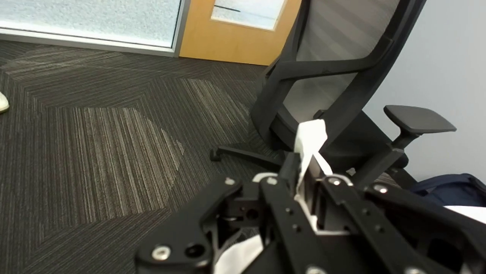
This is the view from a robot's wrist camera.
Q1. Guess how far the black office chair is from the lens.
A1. ~0.792 meters.

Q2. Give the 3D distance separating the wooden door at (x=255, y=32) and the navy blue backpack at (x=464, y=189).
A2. ~1.644 meters.

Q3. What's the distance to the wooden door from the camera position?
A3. ~2.125 meters.

